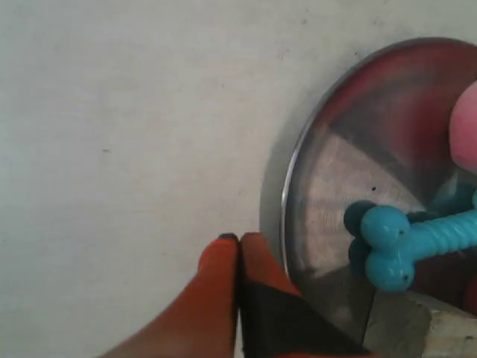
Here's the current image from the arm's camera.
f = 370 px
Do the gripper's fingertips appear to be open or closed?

They appear closed.

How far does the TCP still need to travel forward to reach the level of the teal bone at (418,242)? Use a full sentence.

The forward distance from the fingertips along the gripper's axis to the teal bone at (418,242) is 10.8 cm.

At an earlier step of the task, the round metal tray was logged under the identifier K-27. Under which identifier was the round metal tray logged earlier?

K-27

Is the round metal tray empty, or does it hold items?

It holds items.

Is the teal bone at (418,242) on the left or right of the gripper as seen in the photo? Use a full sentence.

Relative to the end effector, the teal bone at (418,242) falls on the right.

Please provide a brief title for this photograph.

Teal Bone-Shaped Object and Gripper

